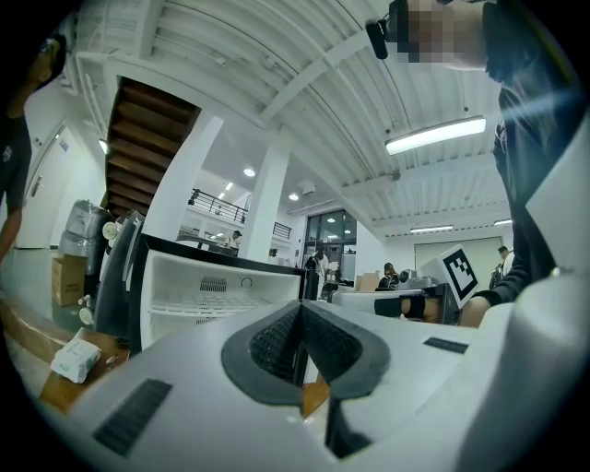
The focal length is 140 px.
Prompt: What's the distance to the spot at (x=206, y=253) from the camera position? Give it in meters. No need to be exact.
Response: It's 0.24 m away.

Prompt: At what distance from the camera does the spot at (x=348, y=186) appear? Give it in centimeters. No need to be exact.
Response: About 249 cm.

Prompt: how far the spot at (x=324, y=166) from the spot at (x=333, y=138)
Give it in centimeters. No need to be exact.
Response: It's about 53 cm.

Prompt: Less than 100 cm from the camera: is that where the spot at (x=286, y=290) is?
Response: yes

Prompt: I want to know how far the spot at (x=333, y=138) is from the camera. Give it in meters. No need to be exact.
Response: Its depth is about 1.62 m.

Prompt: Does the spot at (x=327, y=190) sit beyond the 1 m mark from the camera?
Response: yes

